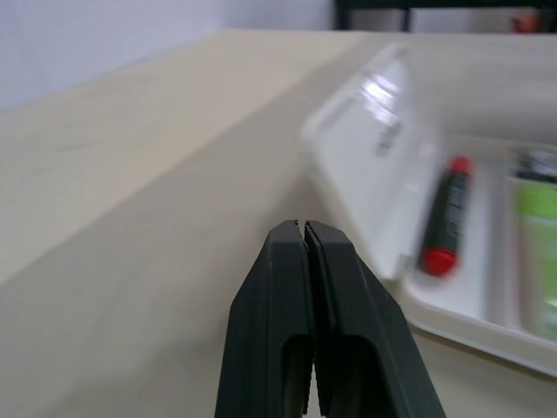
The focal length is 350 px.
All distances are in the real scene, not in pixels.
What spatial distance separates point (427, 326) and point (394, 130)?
121 mm

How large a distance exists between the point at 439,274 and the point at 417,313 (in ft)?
0.119

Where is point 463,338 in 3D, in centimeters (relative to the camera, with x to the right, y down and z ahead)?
(8.3, 5.8, 15.2)

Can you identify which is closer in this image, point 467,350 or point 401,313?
point 401,313

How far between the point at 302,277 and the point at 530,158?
282 millimetres

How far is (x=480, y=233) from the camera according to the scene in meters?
0.213

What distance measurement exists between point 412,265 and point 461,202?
65mm

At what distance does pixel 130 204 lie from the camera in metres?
0.282

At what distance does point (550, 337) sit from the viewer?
15.1cm

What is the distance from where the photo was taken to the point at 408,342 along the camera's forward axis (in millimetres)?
60

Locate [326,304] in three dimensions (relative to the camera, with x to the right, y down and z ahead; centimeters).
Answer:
(0.9, 1.8, 6.4)

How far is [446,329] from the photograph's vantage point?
15.5 centimetres

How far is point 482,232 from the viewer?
0.214 metres

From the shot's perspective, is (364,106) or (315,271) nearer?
(315,271)

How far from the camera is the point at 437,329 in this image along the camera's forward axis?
0.157 meters

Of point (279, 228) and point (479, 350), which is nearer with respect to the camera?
point (279, 228)

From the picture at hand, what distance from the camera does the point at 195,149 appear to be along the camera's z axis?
0.352 metres

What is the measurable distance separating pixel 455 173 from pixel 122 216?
0.253m

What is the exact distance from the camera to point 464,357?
0.151 m

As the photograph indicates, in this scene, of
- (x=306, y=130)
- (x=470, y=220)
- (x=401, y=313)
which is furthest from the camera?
(x=470, y=220)

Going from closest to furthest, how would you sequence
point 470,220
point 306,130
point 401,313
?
point 401,313 → point 306,130 → point 470,220

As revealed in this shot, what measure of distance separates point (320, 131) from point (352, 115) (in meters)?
0.037

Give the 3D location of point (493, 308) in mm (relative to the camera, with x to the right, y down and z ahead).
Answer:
(108, 49, 170)
